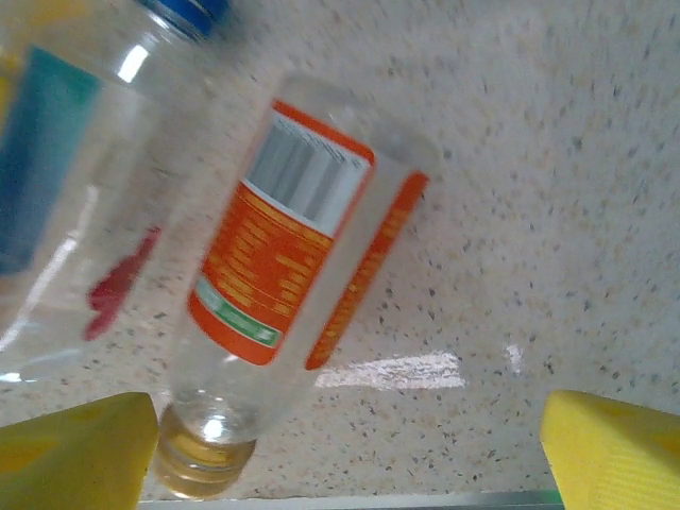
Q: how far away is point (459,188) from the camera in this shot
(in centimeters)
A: 16.9 cm.
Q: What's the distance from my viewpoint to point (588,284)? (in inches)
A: 6.6 in.
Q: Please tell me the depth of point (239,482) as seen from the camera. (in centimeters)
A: 20.1 cm.
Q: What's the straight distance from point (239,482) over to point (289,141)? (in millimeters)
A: 168 mm.
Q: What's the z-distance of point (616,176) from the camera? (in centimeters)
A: 16.2 cm.
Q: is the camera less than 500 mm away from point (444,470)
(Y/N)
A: Y.
